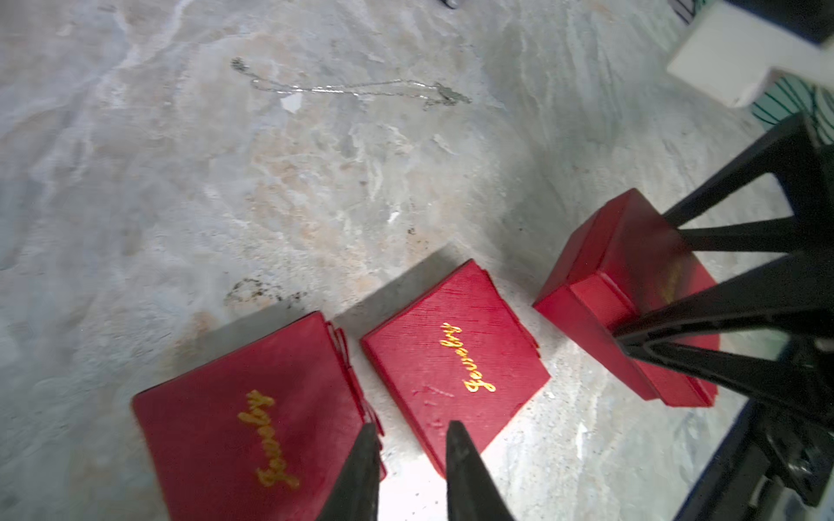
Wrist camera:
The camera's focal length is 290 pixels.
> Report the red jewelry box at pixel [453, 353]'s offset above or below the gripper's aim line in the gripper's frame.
down 30 mm
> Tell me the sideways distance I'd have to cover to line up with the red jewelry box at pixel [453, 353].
right 24 mm
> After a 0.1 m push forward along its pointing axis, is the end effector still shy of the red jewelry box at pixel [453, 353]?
no
